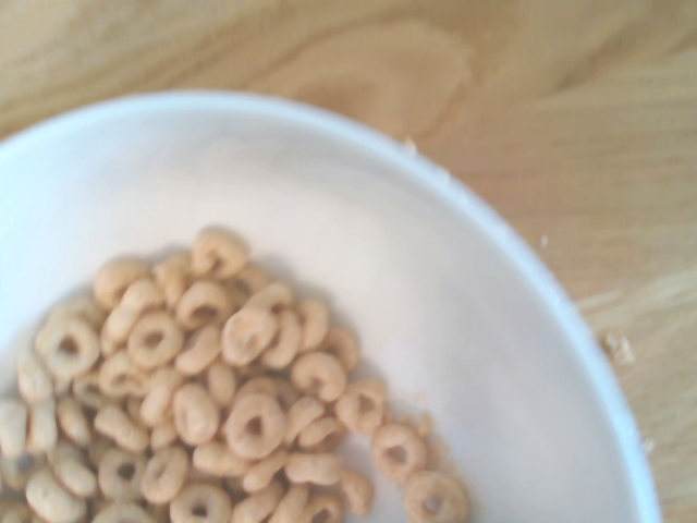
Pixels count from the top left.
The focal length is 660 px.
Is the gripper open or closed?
Can't tell; no gripper is visible.

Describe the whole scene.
A white bowl partly filled with tan, ring-shaped cereal sits on a light wooden surface. The bowl is cut off by the left and bottom edges of the photo, and the cereal is heaped toward the lower left. A few crumbs are scattered in the bowl and on the wood outside it.

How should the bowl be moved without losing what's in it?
Keep it level and move it slowly so nothing spills over the rim.

Estimate the true distance between the cereal @ column 218, row 382 and pixel column 214, row 49. Use millimetres.
90 mm

